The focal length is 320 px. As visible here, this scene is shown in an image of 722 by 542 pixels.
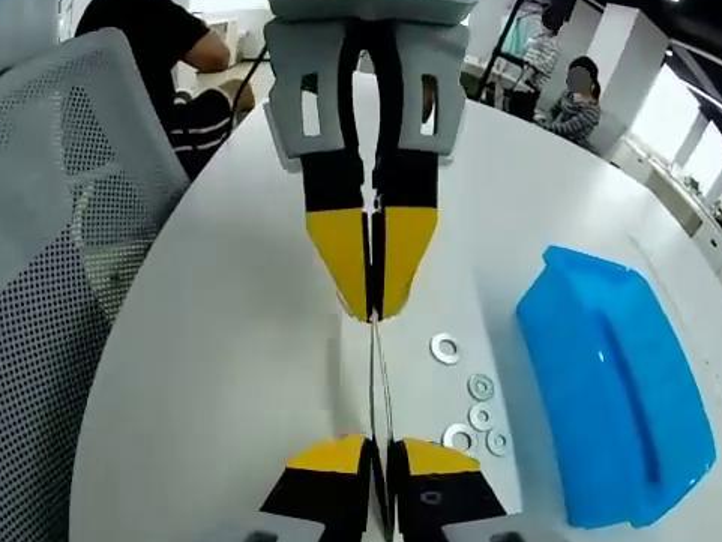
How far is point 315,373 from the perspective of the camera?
145 millimetres

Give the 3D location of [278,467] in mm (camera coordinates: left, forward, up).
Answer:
(36, 111, -81)

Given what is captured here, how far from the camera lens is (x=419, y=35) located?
0.326 feet

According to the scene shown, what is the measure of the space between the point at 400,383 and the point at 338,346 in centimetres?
3.6

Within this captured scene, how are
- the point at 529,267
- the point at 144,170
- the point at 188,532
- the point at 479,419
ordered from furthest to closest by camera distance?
the point at 529,267 > the point at 144,170 > the point at 479,419 > the point at 188,532

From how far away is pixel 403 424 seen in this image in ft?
0.440

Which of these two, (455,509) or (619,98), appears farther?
(619,98)

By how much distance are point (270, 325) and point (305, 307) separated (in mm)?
22

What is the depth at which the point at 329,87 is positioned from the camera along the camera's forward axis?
0.104m

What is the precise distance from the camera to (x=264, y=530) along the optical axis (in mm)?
47

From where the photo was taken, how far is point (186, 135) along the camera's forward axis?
610mm

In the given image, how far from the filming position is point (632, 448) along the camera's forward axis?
129 mm

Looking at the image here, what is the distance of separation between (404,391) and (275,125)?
131 millimetres

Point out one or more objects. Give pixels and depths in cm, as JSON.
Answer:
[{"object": "container", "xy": [619, 380], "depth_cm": 16.8}, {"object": "washers", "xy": [481, 386], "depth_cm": 15.4}]

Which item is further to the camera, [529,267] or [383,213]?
[529,267]

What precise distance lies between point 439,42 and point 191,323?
0.174 meters

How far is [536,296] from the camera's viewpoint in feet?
0.573

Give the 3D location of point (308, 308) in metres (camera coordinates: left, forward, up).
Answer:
(0.029, 0.170, -0.020)
